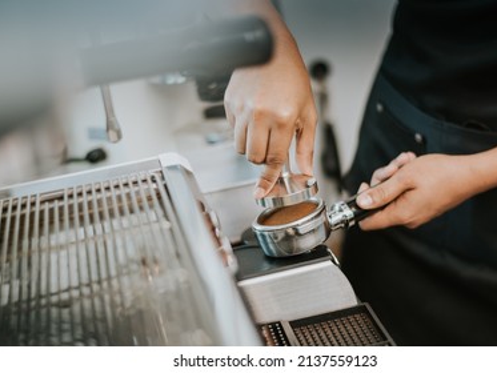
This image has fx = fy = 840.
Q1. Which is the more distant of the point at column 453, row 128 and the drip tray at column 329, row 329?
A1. point at column 453, row 128

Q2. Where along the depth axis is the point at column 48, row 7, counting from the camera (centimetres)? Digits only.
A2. 86.9

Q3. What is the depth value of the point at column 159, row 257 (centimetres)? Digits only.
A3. 67.0

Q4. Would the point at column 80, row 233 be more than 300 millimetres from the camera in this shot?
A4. yes

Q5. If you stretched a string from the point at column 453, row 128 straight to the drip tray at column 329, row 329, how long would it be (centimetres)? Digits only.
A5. 36.5

